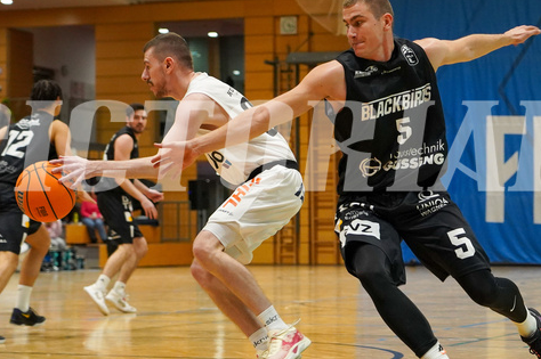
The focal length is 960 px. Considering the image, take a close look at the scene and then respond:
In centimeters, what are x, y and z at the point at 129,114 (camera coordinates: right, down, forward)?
(-151, -70, 1028)

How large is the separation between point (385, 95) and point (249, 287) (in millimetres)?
1226

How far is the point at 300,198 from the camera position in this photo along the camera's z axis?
17.8 ft

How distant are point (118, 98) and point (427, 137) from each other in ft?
64.6

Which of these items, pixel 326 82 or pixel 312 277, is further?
pixel 312 277

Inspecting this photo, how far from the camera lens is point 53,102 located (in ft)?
26.0

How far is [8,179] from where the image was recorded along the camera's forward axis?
317 inches

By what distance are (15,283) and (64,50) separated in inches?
559

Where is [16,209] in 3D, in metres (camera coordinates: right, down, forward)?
(-2.11, 0.25, 7.97)

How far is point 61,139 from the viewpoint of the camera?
7.96 metres

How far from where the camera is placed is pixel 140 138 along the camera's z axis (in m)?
23.4

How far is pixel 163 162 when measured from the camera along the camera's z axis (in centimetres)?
451

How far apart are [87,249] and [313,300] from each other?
11.3 m

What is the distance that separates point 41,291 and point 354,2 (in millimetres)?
9590

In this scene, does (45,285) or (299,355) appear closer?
(299,355)

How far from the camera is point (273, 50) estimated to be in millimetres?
22733

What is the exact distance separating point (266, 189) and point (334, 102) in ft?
2.16

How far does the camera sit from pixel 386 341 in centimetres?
716

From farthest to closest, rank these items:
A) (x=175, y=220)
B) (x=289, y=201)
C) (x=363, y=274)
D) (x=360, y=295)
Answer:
1. (x=175, y=220)
2. (x=360, y=295)
3. (x=289, y=201)
4. (x=363, y=274)

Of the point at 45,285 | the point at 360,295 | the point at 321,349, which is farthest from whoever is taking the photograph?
the point at 45,285

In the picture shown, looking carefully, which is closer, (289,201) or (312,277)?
(289,201)

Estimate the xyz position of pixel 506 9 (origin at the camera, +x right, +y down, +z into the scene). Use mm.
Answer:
(4735, -3416, 19275)

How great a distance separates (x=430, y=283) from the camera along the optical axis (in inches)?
571
